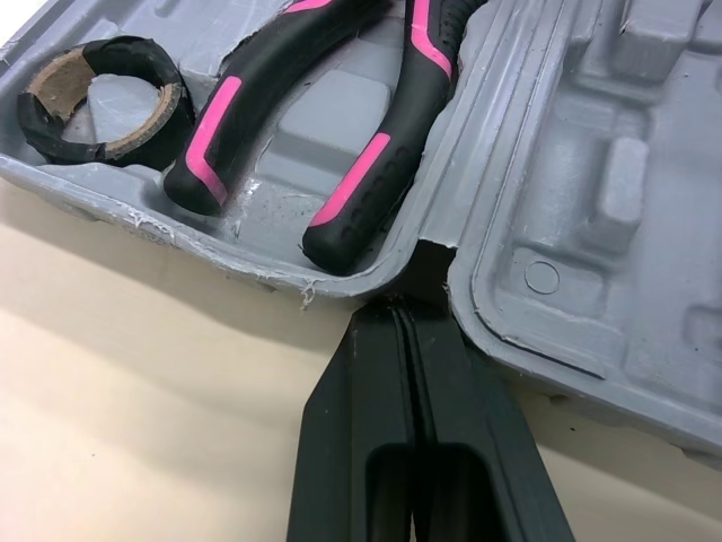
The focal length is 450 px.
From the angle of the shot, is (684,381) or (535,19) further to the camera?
(535,19)

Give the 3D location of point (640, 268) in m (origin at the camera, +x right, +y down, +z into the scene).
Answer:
(0.063, 0.000, 0.098)

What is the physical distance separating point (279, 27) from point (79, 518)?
127 mm

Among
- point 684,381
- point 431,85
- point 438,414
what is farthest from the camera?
point 431,85

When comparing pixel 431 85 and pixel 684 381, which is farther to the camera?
pixel 431 85

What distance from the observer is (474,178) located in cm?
9.2

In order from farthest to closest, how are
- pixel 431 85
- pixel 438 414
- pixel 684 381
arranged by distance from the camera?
1. pixel 431 85
2. pixel 684 381
3. pixel 438 414

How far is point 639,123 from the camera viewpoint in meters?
0.115

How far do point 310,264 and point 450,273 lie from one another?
3.5cm

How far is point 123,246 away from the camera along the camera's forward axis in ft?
0.394

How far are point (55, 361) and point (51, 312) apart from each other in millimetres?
14

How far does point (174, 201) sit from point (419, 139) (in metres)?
0.058

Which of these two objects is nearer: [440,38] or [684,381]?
[684,381]

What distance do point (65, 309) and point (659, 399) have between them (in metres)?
0.134

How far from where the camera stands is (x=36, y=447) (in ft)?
0.340

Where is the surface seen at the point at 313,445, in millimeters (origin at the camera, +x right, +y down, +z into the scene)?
(-6, 24, 60)

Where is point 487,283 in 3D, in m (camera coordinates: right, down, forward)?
(0.024, 0.003, 0.081)

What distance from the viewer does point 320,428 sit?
62 millimetres

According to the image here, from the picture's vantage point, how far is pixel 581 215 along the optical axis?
9.8cm

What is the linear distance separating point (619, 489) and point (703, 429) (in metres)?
0.028

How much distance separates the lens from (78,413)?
0.348 feet

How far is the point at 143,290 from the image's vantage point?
11.4cm

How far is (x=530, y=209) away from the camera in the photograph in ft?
0.332
